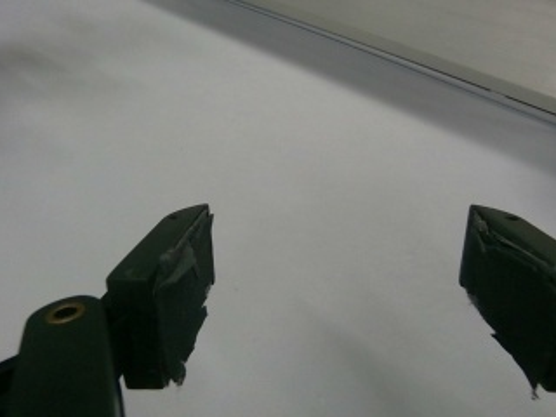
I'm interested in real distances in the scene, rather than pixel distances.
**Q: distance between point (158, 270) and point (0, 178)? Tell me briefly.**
Straight line: 8.3 in.

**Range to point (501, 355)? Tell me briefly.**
Point (501, 355) sits about 5.5 in away.

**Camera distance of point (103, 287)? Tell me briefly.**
It's about 7.0 in away.

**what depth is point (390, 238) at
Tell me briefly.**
I'd say 7.0 in.

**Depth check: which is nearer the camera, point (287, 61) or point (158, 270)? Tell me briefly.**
Point (158, 270) is closer.

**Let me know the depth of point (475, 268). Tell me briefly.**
Roughly 3.4 in.

